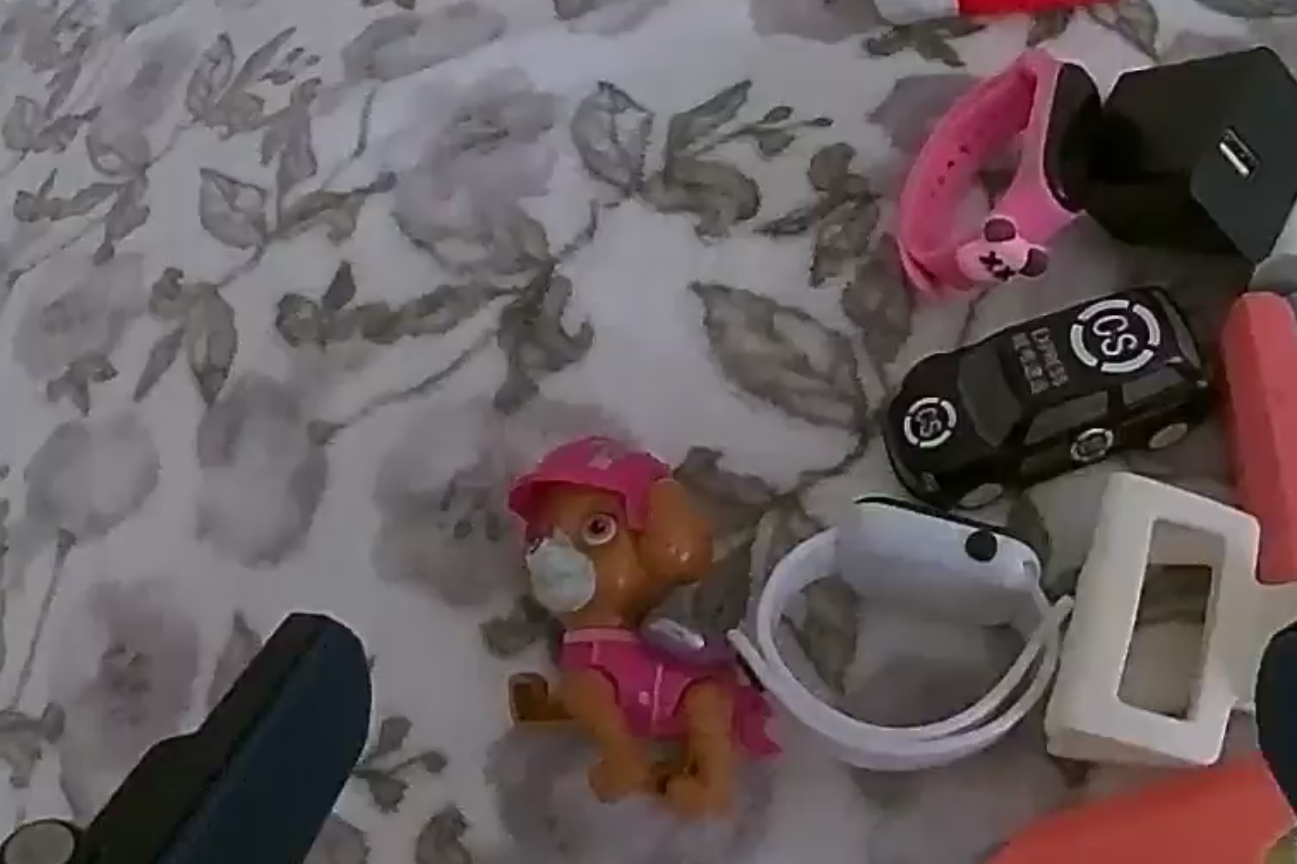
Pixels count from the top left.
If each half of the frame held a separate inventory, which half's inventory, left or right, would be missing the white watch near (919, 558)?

left

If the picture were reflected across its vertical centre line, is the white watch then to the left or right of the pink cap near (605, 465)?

left

